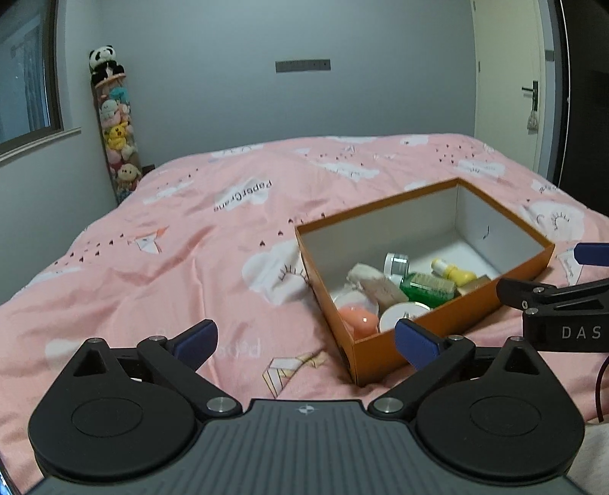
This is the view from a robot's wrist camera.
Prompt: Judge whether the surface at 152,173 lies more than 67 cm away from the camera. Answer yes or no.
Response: yes

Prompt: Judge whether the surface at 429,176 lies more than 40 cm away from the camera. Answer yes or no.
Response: yes

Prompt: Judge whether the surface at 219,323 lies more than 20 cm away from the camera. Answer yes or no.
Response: yes

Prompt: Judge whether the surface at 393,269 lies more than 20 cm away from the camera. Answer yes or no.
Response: yes

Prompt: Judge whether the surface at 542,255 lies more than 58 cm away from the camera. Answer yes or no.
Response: no

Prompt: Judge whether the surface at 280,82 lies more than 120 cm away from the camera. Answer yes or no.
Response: yes

